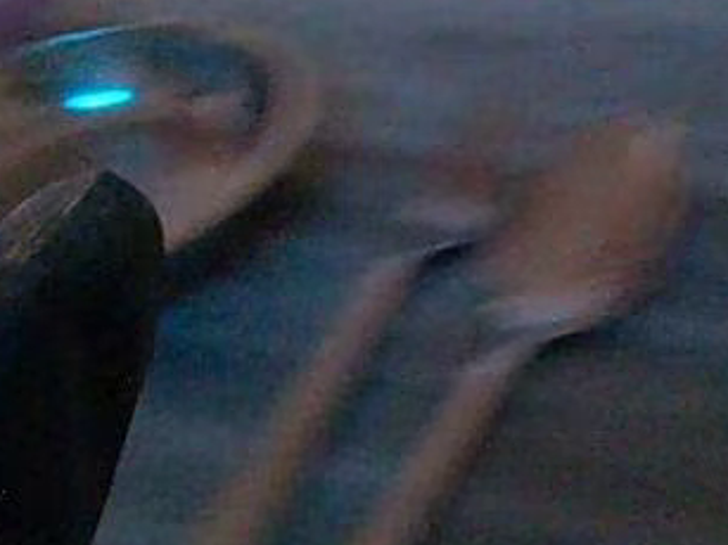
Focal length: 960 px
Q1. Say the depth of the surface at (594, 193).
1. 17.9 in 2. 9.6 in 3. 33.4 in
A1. 2

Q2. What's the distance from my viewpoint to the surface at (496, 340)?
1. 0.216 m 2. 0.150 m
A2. 1

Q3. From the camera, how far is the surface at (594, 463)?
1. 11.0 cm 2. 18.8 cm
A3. 2

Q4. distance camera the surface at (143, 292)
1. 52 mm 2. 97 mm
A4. 2

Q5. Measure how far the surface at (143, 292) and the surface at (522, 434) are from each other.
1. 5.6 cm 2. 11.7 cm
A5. 2

